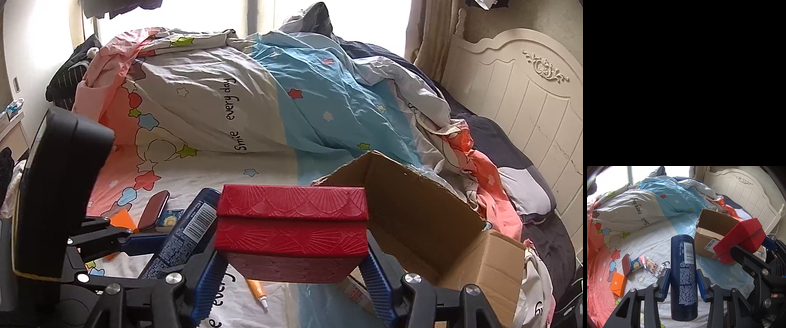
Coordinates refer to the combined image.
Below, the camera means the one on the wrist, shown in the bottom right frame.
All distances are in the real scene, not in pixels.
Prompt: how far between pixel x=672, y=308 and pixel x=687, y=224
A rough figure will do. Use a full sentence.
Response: The actual distance between pixel x=672, y=308 and pixel x=687, y=224 is close to 18 inches.

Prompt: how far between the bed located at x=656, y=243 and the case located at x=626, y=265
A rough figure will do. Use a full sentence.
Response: The actual distance between the bed located at x=656, y=243 and the case located at x=626, y=265 is close to 7 inches.

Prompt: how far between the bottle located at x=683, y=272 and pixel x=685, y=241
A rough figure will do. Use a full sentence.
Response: The actual distance between the bottle located at x=683, y=272 and pixel x=685, y=241 is close to 2 inches.

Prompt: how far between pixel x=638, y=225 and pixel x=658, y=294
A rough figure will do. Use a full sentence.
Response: The actual distance between pixel x=638, y=225 and pixel x=658, y=294 is close to 18 inches.

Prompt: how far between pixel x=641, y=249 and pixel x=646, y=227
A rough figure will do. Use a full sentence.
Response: The actual distance between pixel x=641, y=249 and pixel x=646, y=227 is close to 7 inches.

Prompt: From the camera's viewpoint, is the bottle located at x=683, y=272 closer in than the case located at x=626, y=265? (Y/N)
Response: Y

